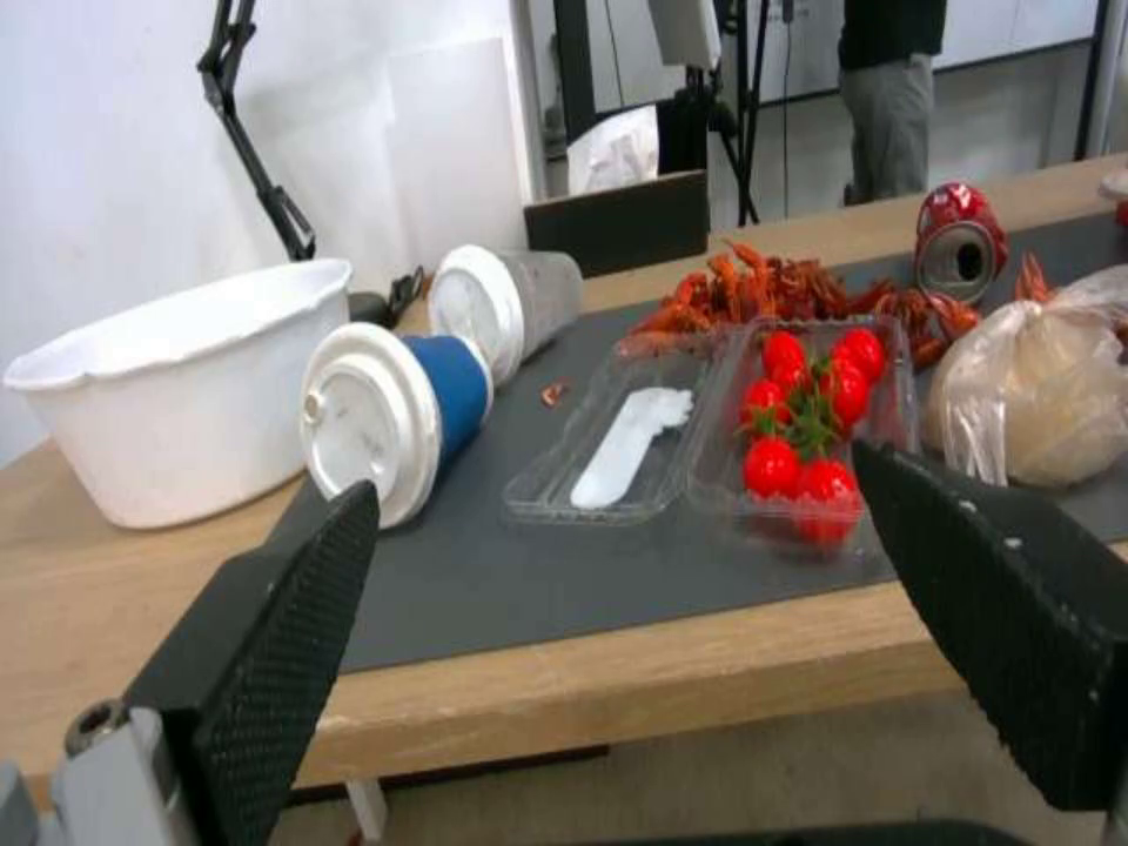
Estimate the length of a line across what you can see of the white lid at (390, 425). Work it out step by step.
Real size ≈ 8.2 cm
Endpoints: (300, 425), (440, 425)
Size in the image = 440 − 300 = 140 px
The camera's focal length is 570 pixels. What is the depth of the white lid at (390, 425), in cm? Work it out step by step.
Depth = focal length × real size ÷ size in the image = 570 × 8.2 ÷ 140 = 33.4 cm
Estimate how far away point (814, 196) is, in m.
2.685
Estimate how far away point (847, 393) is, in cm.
32.2
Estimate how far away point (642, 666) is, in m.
0.229
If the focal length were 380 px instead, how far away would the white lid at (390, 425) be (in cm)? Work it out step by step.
Depth = focal length × real size ÷ size in the image = 380 × 8.2 ÷ 140 = 22.3 cm
